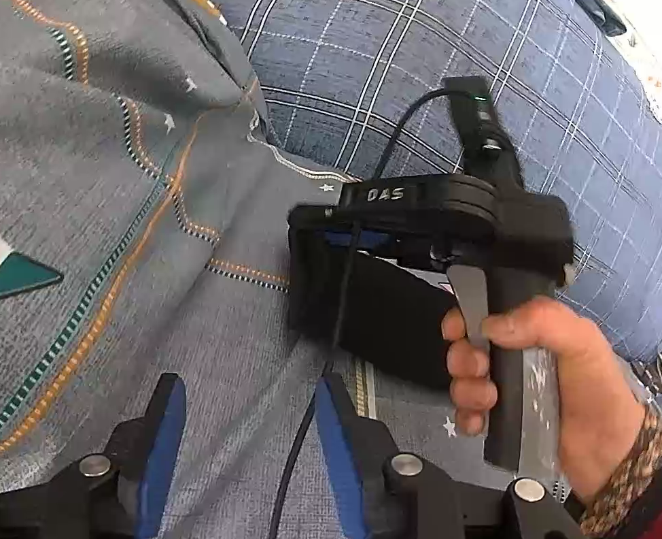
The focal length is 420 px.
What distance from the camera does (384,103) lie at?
48.5cm

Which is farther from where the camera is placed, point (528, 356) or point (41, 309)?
point (528, 356)

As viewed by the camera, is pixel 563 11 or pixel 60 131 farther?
pixel 563 11

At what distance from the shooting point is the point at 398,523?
70 millimetres

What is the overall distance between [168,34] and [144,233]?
0.153 metres

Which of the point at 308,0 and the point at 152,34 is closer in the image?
the point at 152,34

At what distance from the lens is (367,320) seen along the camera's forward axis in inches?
11.72

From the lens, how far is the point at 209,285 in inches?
10.45

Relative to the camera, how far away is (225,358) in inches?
9.24

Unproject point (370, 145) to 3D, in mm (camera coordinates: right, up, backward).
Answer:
(53, 155, -510)

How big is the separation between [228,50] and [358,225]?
266 millimetres

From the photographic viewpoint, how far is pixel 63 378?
0.125m

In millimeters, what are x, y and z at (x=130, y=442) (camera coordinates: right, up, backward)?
(-41, -37, -76)

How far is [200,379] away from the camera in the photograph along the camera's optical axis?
215 millimetres

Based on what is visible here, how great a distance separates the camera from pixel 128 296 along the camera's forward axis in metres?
0.169

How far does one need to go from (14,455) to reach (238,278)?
0.633ft

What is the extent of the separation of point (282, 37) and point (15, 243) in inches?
16.40

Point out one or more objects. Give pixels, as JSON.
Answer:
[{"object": "black cable", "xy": [281, 497]}]
